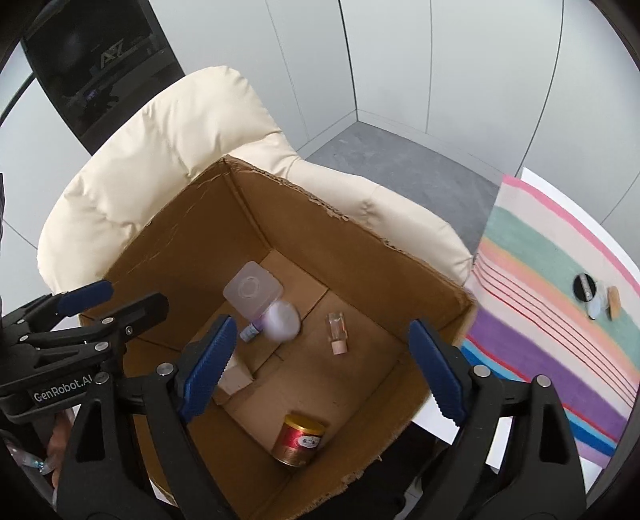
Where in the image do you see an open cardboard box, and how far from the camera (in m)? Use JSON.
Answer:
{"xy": [340, 256], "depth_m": 0.251}

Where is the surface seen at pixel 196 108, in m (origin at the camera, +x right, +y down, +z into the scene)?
(-0.206, -0.239, 0.318)

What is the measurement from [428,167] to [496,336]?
93.9 centimetres

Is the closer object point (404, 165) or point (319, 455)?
point (319, 455)

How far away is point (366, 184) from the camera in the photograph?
333 millimetres

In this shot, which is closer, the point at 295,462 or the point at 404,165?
the point at 295,462

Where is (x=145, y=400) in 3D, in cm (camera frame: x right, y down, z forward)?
(-5.4, 4.6, 5.1)

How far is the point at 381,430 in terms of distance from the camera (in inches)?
5.50

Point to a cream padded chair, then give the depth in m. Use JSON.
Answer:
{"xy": [180, 140], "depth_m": 0.335}

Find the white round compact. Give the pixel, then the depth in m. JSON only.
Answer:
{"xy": [282, 320], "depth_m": 0.337}

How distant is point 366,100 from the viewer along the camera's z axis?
1.113 meters

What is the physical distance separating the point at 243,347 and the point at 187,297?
0.119 meters

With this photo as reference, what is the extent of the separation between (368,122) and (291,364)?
1.310 metres

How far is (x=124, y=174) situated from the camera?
0.295m

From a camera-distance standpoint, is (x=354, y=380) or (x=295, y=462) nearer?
(x=295, y=462)

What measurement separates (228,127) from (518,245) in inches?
20.60

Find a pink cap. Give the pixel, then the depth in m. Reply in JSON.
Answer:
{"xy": [339, 347], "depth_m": 0.322}

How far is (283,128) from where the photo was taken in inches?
38.34

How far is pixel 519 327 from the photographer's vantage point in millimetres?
262

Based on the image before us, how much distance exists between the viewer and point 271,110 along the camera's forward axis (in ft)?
2.845

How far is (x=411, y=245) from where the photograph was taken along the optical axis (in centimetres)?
31.2

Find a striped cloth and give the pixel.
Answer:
[560,320]
